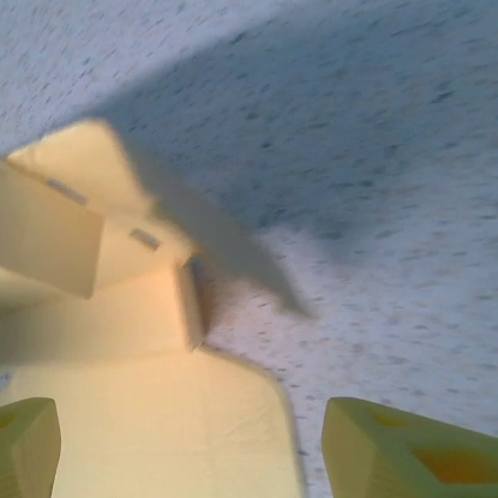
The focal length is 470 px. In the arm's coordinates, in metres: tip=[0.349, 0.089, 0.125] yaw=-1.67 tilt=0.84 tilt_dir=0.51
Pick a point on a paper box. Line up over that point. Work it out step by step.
Paper box: pixel (37, 243)
Spot straight below the gripper: (343, 379)
Error right in the image: about -0.068 m
Error up in the image: about 0.046 m
Image right, in the arm's axes = (cos(yaw), sin(yaw)) = (cos(-1.67), sin(-1.67)) = (-0.099, -0.995)
Image up, in the arm's axes = (-sin(yaw), cos(yaw)) = (0.995, -0.099)
Move = error right * image right + error up * image up = -0.068 * (-0.099, -0.995) + 0.046 * (0.995, -0.099) = (0.053, 0.063) m
Target = tip + move = (0.349, 0.089) + (0.053, 0.063) = (0.402, 0.152) m
Distance to move = sqrt(0.053^2 + 0.063^2) = 0.082 m
Lined up already (within 0.02 m)? 0.082 >= 0.02, so no
